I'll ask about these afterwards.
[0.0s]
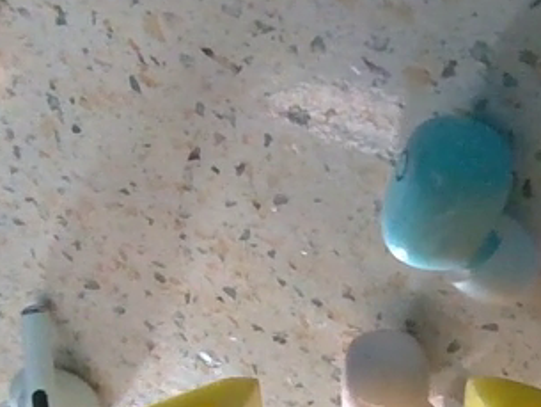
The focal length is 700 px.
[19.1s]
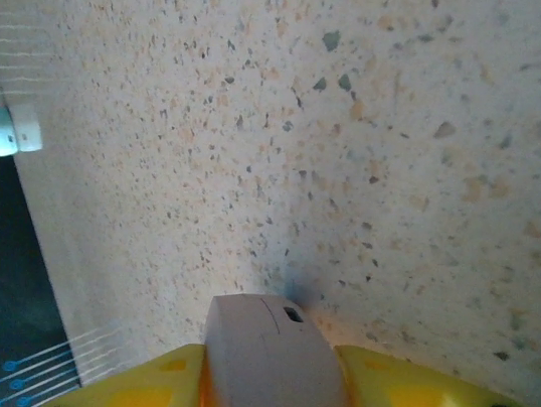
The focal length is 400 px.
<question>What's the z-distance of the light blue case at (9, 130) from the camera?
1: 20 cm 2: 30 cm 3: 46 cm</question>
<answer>3</answer>
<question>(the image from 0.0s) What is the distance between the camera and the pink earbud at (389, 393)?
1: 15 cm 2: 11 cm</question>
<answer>2</answer>
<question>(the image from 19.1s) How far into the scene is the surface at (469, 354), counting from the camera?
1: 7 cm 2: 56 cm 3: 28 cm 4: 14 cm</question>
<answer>1</answer>
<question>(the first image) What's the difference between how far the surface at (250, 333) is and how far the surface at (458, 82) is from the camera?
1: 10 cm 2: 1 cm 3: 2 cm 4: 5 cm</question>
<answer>4</answer>
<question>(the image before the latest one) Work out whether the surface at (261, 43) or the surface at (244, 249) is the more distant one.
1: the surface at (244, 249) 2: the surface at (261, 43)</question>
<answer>1</answer>
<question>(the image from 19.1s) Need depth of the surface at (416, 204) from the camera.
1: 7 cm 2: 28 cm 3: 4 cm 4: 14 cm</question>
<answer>1</answer>
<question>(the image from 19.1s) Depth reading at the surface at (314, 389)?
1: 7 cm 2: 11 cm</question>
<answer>1</answer>
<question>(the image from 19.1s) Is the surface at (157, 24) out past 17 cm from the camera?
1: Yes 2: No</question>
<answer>2</answer>
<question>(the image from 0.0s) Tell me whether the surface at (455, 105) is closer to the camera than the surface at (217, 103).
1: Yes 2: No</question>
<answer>1</answer>
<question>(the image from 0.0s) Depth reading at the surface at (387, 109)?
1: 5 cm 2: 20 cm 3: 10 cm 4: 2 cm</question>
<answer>3</answer>
